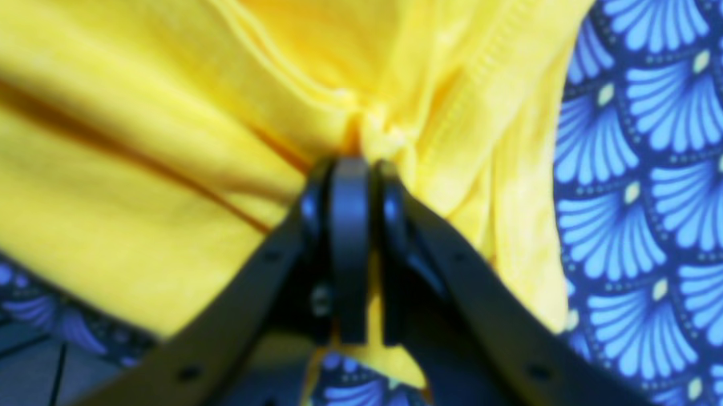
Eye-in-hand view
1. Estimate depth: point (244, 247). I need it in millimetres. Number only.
113
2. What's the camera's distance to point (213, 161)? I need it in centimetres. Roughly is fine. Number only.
11
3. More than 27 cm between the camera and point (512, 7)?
no
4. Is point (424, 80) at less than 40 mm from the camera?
no
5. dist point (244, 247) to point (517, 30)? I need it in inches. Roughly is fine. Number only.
4
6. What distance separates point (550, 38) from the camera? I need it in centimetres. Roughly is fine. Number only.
12
